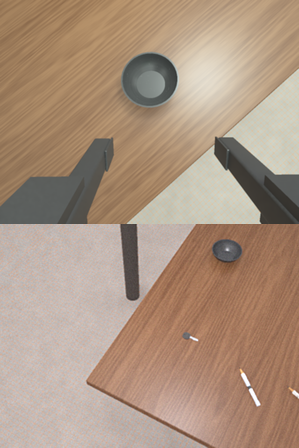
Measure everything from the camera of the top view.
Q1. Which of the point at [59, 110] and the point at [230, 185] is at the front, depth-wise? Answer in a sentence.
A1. Looking at the point at [59, 110] and the point at [230, 185], the camera sits closer to the point at [59, 110].

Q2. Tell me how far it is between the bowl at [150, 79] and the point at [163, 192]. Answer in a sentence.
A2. A string stretched from the bowl at [150, 79] to the point at [163, 192] would measure 99.7 cm.

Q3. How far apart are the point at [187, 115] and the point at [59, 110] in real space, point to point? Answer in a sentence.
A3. In the real scene, the point at [187, 115] and the point at [59, 110] are separated by 26.4 cm, point to point.

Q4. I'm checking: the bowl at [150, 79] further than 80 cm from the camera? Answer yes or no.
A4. No.

